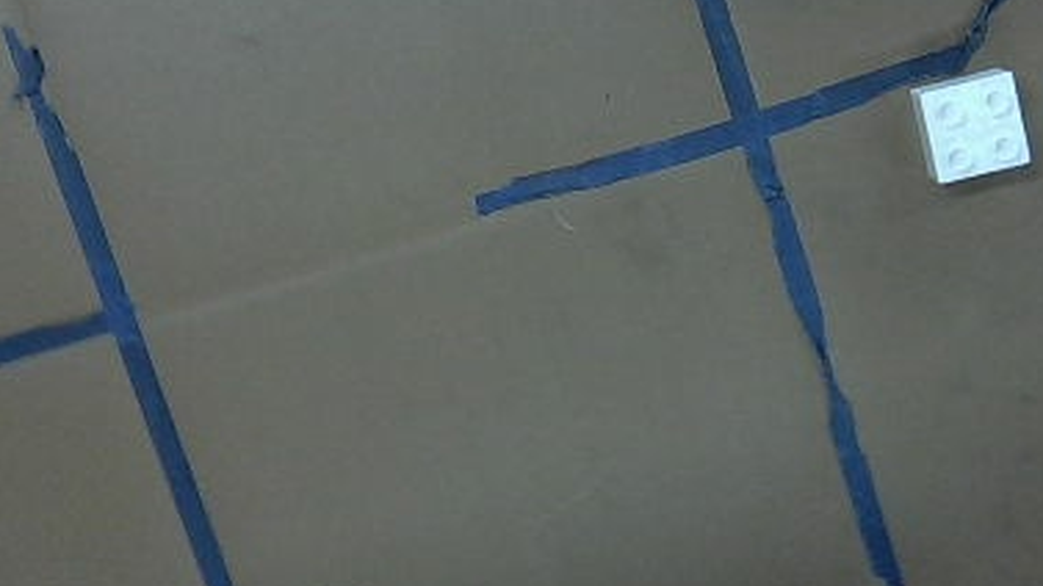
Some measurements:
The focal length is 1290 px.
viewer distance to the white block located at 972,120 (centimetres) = 43.4
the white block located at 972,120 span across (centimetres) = 3.3
